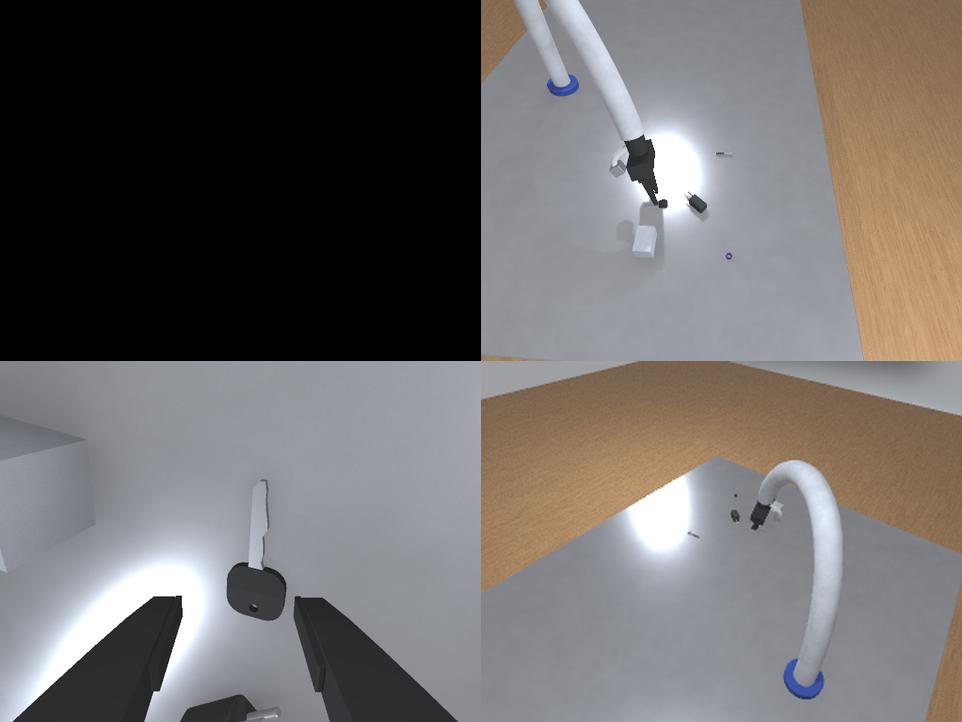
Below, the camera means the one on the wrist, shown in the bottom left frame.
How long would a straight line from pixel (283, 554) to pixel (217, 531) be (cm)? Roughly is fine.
The distance is about 3cm.
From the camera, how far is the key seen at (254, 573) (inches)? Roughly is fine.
Depth: 5in.
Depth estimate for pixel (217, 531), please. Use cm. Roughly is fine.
I'd say 12cm.
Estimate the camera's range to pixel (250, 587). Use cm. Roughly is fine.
13cm from the camera.
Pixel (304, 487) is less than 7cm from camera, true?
No.
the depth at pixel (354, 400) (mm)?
Maybe 88mm.
